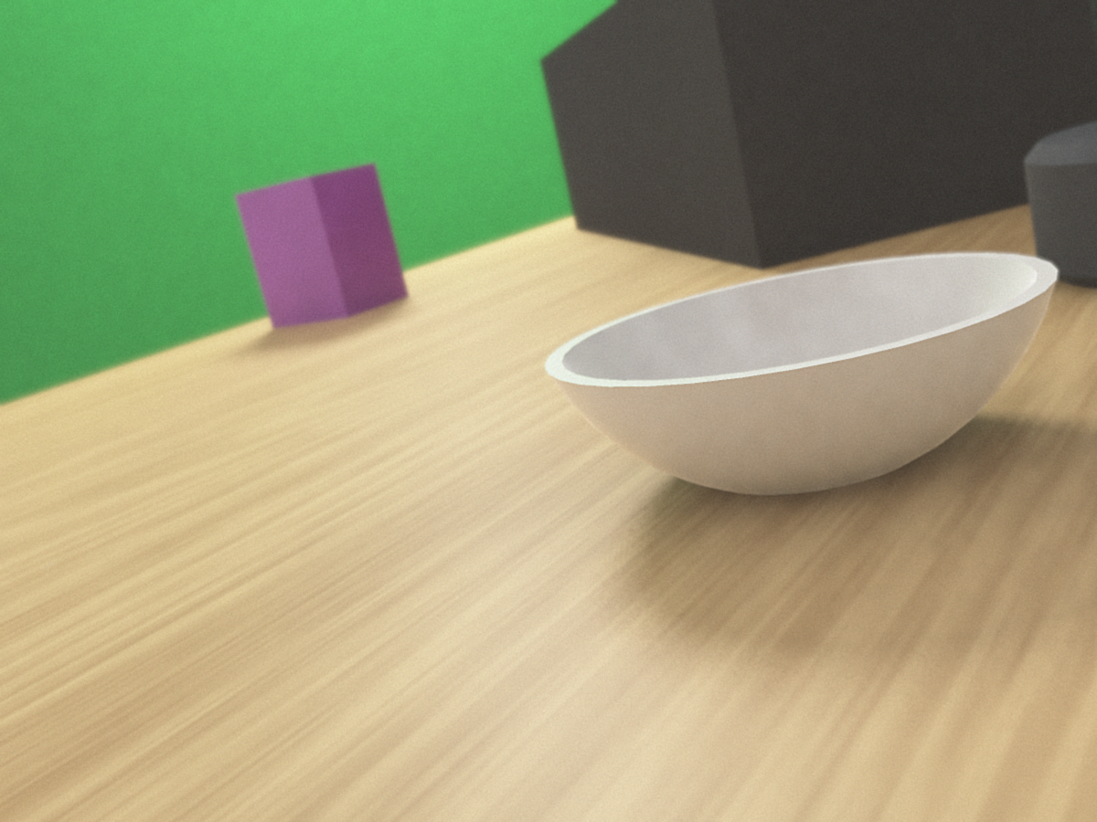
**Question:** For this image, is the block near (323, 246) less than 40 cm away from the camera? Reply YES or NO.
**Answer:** NO

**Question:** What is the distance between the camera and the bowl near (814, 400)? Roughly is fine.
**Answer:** 16 cm

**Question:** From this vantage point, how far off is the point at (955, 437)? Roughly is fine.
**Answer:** 19 cm

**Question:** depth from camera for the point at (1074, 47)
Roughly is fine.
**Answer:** 42 cm

